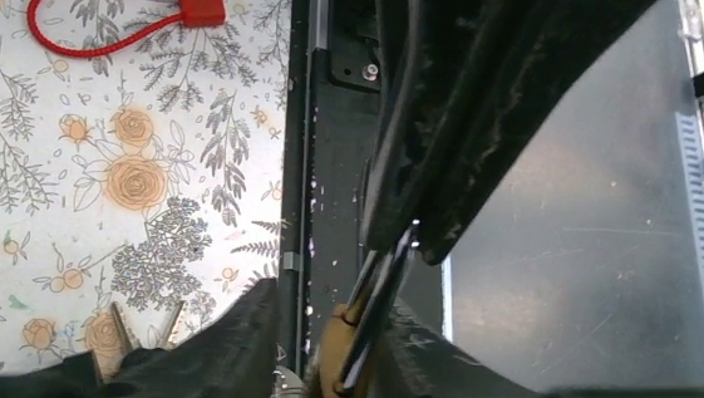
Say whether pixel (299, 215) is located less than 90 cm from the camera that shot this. Yes.
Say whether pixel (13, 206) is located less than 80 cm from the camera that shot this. Yes.
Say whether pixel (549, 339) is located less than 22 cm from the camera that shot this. No.
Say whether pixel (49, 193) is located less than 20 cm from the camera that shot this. No.
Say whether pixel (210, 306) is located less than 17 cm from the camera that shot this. No.
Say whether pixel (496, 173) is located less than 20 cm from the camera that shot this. Yes.
